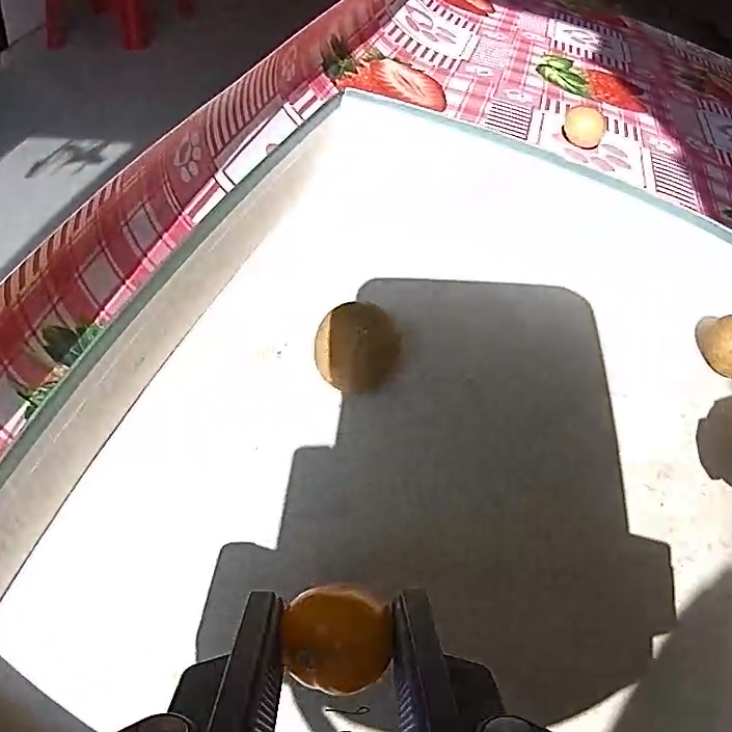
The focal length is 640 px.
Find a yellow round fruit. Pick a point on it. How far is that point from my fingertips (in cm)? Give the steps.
Where the fingertips would meet: pixel (337, 613), depth ~ 13.1 cm
Yellow round fruit: pixel (334, 628), depth ~ 11.4 cm
Forward = object depth - fingertip depth = 11.4 - 13.1 = -1.7 cm
Right of the fingertips ~ -0.1 cm
Down from the fingertips ~ -0.1 cm
Straight-line distance = sqrt(forward**2 + right**2 + down**2) = sqrt((-1.7)**2 + (-0.1)**2 + (-0.1)**2) = 1.7 cm
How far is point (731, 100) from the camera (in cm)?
41.8
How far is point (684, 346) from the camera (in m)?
0.225
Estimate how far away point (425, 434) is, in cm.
18.8
